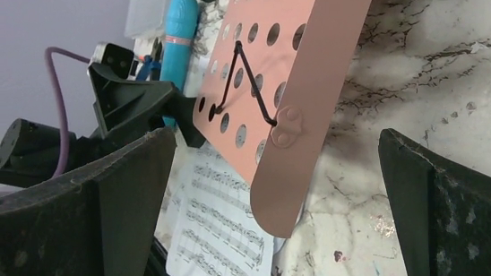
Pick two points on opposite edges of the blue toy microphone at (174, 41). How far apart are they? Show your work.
Actual size ≈ 3.8 cm
Edge pixels: (165, 39), (191, 45)
Size in the image = sqrt((191 - 165)^2 + (45 - 39)^2) = 27 px
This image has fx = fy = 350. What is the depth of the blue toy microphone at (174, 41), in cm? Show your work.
Distance from the camera = focal length * actual size / size in the image = 350 * 3.8 / 27 = 49.3 cm
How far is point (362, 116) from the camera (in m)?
0.28
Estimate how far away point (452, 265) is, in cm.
8.2
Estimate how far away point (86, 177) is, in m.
0.09
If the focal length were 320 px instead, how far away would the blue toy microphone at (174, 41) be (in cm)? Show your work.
Distance from the camera = focal length * actual size / size in the image = 320 * 3.8 / 27 = 45.0 cm
